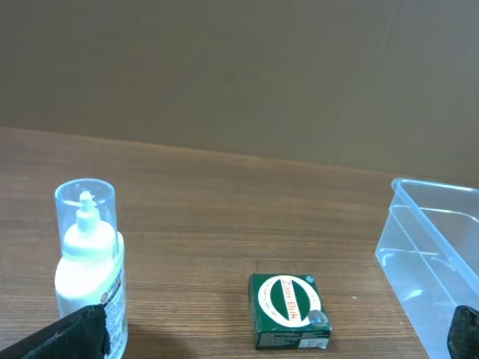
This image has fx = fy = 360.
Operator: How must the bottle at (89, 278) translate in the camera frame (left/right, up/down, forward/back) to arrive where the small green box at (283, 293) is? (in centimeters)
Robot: 10.8 cm to the right, 3.9 cm down, 11.6 cm forward.
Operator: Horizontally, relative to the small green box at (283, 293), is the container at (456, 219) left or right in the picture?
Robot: Right.
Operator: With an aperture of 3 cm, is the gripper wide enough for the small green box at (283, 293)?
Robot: No.
